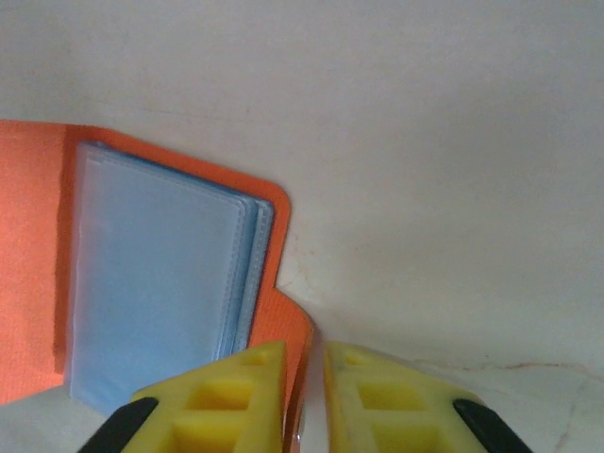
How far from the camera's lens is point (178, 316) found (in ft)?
0.38

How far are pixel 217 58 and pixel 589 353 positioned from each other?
0.11 metres

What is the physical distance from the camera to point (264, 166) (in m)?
0.10

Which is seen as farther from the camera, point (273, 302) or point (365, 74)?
point (273, 302)

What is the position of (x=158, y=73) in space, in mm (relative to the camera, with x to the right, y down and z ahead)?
(-42, -45, 109)

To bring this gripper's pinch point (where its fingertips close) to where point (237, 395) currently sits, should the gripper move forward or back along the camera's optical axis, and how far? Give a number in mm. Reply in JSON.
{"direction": "back", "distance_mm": 21}

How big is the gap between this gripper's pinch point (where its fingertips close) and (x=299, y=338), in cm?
1.3

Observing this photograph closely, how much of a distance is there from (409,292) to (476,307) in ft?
0.05

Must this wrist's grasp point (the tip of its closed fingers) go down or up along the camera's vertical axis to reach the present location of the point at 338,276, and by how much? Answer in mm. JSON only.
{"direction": "up", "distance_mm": 20}

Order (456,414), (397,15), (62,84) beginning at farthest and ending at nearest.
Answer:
1. (62,84)
2. (397,15)
3. (456,414)

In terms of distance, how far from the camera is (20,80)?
134 millimetres

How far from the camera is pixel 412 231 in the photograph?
0.09 metres

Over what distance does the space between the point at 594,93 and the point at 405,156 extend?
0.04 m

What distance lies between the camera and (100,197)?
11.8 centimetres

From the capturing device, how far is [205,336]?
11.2cm

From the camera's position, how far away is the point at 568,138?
73 millimetres

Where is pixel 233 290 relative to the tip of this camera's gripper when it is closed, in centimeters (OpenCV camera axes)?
(-2.0, -1.6, 1.1)

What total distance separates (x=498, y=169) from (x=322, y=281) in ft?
0.17

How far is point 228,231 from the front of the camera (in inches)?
3.99

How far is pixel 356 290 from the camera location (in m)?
0.10

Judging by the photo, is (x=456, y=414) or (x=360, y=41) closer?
(x=456, y=414)

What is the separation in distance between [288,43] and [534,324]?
3.47 inches

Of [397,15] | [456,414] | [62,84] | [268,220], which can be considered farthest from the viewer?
[62,84]

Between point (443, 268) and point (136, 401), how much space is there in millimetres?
70

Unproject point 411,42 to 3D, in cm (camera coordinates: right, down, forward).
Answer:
(2.5, -4.0, 8.1)

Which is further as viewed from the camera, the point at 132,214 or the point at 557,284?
the point at 132,214

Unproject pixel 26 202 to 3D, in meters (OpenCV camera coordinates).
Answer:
(-0.088, -0.008, 0.118)
